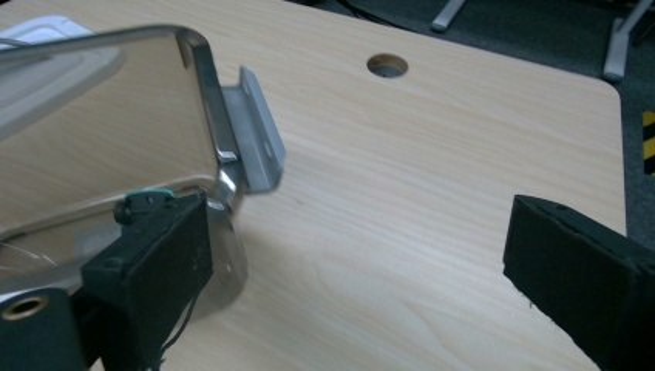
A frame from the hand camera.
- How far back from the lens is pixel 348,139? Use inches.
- 13.0in.
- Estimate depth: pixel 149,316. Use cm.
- 6.1cm.
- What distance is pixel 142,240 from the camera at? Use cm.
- 6.5cm.
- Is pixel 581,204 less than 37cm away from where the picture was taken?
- Yes.
